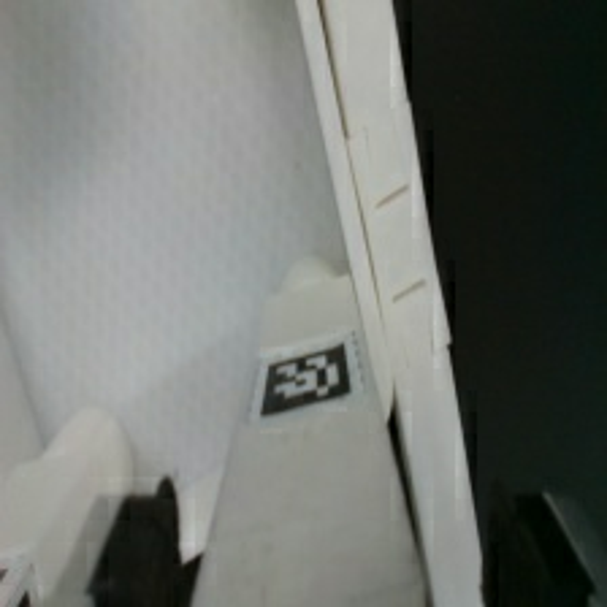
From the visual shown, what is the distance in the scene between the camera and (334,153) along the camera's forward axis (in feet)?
0.487

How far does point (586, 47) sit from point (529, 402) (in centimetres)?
8.4

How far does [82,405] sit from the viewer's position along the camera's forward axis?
18.8 cm

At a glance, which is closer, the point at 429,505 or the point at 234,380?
the point at 429,505

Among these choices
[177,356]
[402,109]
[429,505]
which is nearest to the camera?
[402,109]

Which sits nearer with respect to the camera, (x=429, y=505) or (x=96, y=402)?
(x=429, y=505)

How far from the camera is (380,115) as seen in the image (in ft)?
0.473

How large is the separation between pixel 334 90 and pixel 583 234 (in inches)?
4.44

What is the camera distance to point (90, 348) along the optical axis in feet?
0.605

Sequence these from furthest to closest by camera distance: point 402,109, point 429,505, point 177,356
point 177,356 > point 429,505 > point 402,109

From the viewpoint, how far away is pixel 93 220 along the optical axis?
177 mm

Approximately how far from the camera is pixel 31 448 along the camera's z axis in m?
0.183

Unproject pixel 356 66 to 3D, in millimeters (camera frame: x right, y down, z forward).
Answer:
(16, -43, 142)

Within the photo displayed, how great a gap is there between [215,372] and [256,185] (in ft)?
0.162

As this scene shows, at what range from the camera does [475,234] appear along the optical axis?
17.8 centimetres

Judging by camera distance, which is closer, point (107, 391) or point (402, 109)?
point (402, 109)

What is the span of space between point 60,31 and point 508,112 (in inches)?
6.95

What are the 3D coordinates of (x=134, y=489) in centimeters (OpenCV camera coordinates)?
(-7.7, 4.8, 19.1)

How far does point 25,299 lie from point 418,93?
17.0cm

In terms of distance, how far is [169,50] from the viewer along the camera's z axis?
0.551 feet

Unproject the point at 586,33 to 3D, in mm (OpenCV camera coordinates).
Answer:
(108, -58, 166)

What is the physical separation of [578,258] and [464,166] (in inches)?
2.11

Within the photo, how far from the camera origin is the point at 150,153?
174 mm
